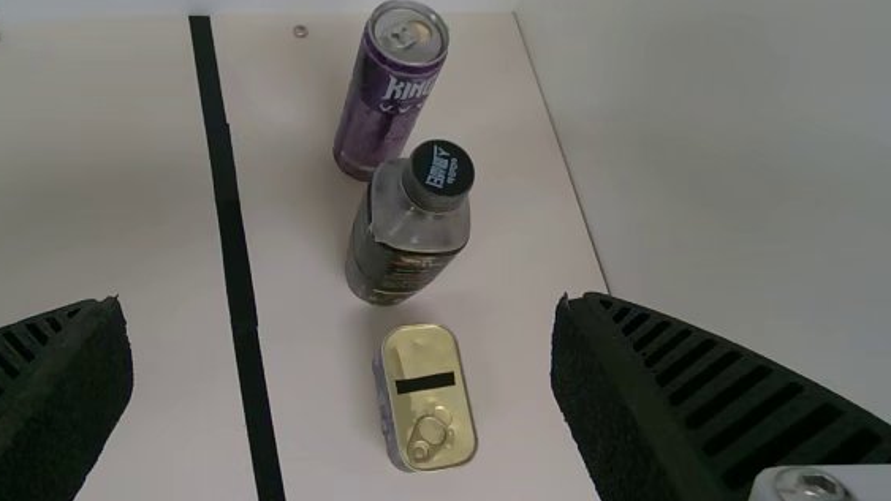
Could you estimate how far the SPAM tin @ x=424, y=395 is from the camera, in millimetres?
429 millimetres
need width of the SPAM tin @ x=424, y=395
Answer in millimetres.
62 millimetres
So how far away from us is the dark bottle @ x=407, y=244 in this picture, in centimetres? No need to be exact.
38 centimetres
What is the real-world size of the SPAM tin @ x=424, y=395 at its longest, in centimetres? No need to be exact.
10 centimetres
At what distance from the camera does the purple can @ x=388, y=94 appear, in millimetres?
419 millimetres
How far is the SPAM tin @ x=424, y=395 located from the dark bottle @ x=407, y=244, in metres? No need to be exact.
0.11 metres
